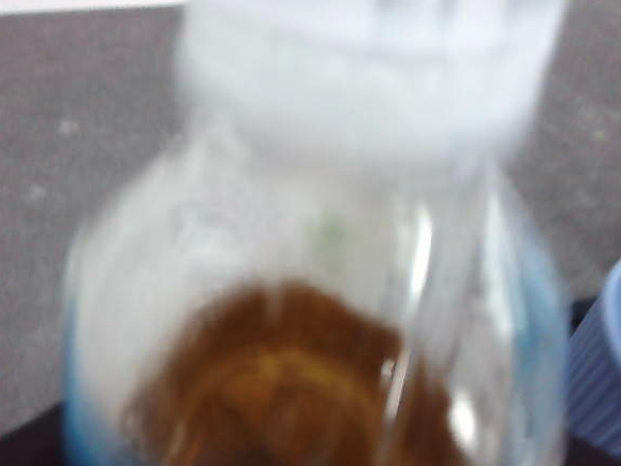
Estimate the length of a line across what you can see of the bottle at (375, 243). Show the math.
Physical span ≈ 29.1 cm
Opposite edges: (74, 243), (542, 243)
Apparent span = 542 - 74 = 468 px
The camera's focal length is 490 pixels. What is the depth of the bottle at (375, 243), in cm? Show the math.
Depth = focal length * physical span / apparent span = 490 * 29.1 / 468 = 30.5 cm
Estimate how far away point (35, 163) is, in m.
0.338
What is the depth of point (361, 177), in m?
0.356
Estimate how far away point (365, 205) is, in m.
0.337
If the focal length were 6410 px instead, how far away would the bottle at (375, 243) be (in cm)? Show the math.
Depth = focal length * physical span / apparent span = 6410 * 29.1 / 468 = 398.6 cm
